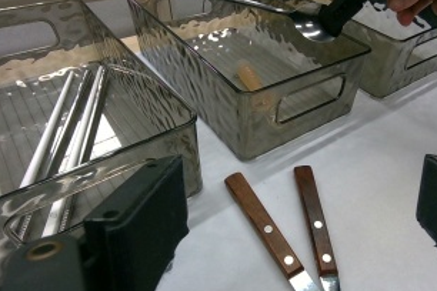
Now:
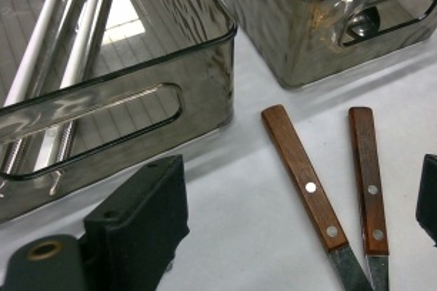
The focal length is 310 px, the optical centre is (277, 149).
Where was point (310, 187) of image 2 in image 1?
[268, 229]
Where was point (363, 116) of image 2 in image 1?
[304, 172]
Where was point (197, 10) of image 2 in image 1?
[169, 111]
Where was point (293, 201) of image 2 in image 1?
[256, 244]
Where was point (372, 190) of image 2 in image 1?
[317, 225]
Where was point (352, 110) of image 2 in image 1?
[295, 169]
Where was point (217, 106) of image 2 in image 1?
[188, 176]
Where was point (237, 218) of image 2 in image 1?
[211, 264]
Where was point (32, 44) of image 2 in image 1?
[37, 152]
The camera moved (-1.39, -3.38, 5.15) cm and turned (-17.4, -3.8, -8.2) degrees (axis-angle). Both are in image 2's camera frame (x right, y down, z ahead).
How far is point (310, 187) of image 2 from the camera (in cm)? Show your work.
Same point in image 1: (268, 229)
Lens distortion: small
Corrected for the turn = (268, 229) rotated by (17.4, 3.8, 8.2) degrees = (284, 133)
Parallax in y = 133 - 187 = -54 px
Pixels from centre = 133 - 149 = -16 px
Depth = (focal length * move down - pixels from centre * move ahead) / parallax = (310 * (-3.38) - (-16) * 5.15) / (-54) = (-1047.8 - (-82.4)) / (-54) = -965.4 / (-54) = 17.9 cm
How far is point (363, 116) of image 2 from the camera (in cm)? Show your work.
Same point in image 1: (304, 172)
Lens distortion: small
Corrected for the turn = (304, 172) rotated by (17.4, 3.8, 8.2) degrees = (329, 82)
Parallax in x = 329 - 363 = -34 px
Pixels from centre = 329 - 277 = 52 px
Depth = (focal length * move right - pixels from centre * move ahead) / parallax = (310 * (-1.39) - 52 * 5.15) / (-34) = (-430.9 - 267.8) / (-34) = -698.7 / (-34) = 20.6 cm
